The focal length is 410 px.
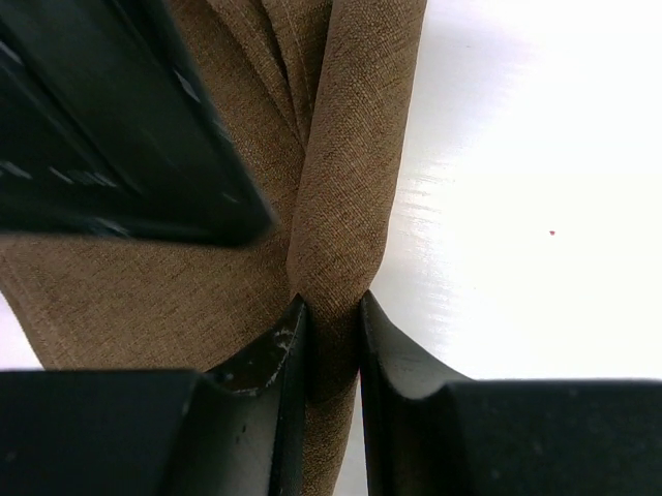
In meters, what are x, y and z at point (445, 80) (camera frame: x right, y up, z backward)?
(0.043, 0.067, -0.160)

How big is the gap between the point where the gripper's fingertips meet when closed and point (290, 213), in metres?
0.041

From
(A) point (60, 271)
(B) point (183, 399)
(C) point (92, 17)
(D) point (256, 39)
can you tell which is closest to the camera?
(B) point (183, 399)

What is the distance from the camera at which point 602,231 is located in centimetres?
14.9

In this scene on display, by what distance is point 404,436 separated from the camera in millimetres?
60

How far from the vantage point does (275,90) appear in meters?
0.162

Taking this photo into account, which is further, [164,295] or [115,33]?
[164,295]

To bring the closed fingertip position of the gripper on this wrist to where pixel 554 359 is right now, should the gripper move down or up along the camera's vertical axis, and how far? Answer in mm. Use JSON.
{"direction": "down", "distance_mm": 22}

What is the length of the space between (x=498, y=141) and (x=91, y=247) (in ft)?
0.588

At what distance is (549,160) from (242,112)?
0.124m

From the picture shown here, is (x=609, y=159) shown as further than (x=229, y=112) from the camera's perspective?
No

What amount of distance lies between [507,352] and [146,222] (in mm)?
133

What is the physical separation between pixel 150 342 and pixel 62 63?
0.438 feet

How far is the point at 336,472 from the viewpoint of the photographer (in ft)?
0.465

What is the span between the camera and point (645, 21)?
5.85 inches

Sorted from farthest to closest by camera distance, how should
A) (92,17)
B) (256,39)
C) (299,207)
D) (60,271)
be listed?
(60,271)
(256,39)
(299,207)
(92,17)

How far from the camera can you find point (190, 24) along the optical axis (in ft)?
0.567

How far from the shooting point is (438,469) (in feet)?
0.167

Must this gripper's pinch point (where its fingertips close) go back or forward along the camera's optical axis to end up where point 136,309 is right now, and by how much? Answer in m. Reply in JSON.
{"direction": "forward", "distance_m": 0.027}

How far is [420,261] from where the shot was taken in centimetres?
15.9

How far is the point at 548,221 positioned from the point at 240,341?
13.1 cm

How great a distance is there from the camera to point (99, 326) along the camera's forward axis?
179 millimetres

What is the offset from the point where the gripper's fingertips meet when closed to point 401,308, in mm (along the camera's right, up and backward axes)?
(27, -5, -11)

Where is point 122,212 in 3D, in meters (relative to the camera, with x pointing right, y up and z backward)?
(-0.042, 0.007, -0.080)

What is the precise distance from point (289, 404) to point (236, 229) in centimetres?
4.3

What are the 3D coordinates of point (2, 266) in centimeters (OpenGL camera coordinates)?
(-15.4, -0.7, -18.5)
